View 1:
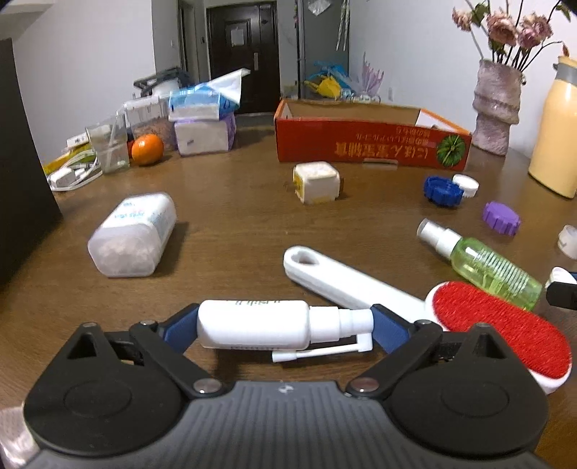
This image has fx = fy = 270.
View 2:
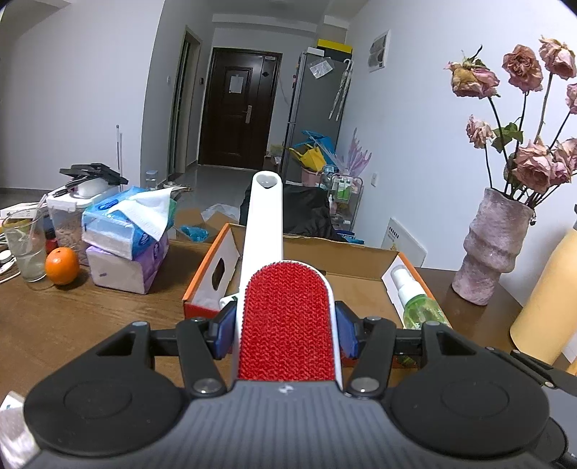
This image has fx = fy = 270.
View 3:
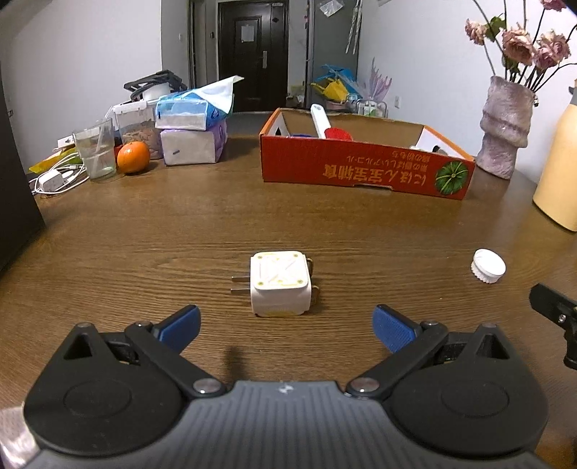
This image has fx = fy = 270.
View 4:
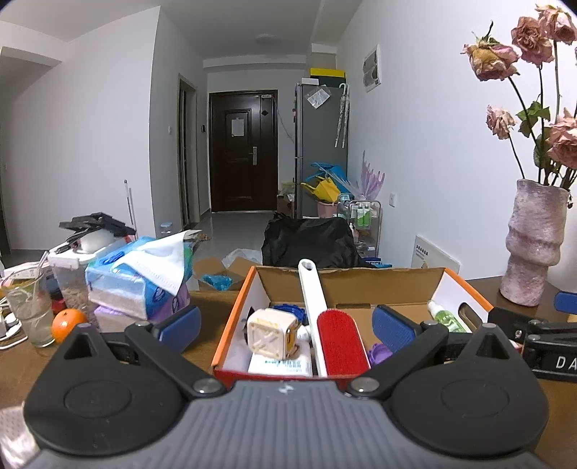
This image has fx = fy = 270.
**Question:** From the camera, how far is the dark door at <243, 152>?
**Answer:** About 4337 mm from the camera.

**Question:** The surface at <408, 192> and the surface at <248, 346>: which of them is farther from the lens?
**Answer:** My answer is the surface at <408, 192>.

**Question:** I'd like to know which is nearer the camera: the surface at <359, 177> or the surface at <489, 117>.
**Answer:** Should be the surface at <489, 117>.

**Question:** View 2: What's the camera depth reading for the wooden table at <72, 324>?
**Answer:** 265 mm, roughly.

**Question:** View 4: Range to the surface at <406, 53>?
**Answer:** Maybe 1227 mm.

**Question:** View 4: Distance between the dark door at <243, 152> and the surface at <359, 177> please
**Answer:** That's roughly 2541 mm.

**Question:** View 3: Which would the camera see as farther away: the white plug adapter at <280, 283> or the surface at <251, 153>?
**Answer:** It's the surface at <251, 153>.

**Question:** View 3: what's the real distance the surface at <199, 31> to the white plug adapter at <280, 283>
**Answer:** Best guess: 4237 mm.

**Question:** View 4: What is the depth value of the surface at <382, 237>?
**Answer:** It's roughly 1888 mm from the lens.

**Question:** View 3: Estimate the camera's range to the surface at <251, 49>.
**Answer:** It's 3619 mm away.

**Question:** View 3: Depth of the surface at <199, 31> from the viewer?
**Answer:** Approximately 2855 mm.

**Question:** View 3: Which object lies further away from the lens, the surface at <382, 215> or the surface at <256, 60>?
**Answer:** The surface at <256, 60>, I'd say.

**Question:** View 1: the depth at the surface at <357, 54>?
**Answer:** Looks like 2156 mm.

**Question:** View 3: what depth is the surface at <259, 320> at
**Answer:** Around 198 mm.

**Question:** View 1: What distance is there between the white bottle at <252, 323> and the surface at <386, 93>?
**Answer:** 2070 mm or so.

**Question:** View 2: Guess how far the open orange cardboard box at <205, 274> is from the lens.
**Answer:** The open orange cardboard box at <205, 274> sits about 332 mm away.

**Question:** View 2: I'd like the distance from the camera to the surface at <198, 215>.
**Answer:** It's about 1914 mm away.

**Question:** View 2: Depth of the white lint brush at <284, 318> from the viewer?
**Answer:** 125 mm from the camera.

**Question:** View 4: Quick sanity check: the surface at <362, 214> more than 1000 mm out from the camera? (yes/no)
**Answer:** Yes.

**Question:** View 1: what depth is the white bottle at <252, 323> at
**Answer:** 128 mm, roughly.

